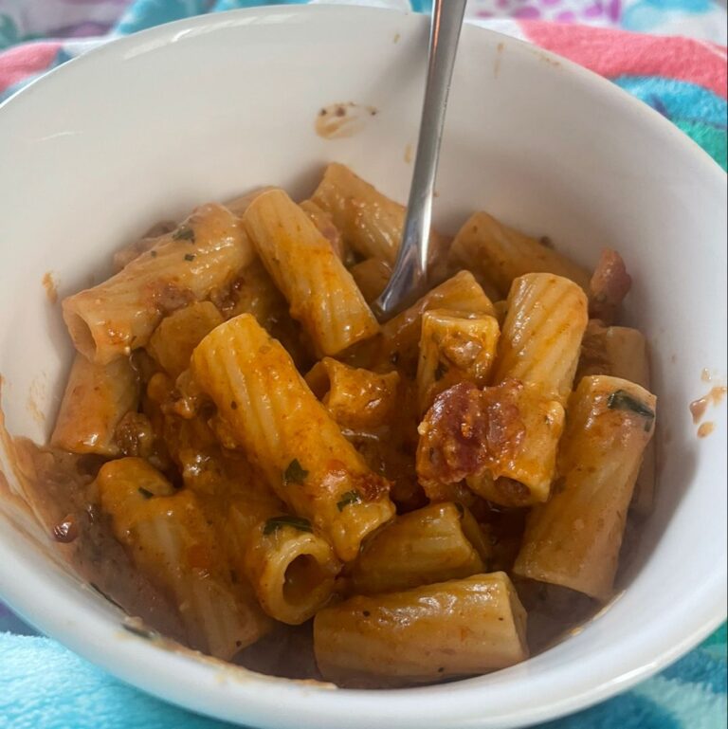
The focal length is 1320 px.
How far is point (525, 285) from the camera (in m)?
0.266
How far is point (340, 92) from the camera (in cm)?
29.2
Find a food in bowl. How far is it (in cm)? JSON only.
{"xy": [349, 439], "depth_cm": 25.8}
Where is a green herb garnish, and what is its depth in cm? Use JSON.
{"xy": [286, 522], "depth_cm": 23.8}
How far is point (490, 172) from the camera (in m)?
0.301
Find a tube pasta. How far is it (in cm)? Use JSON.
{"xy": [289, 433], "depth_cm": 24.3}
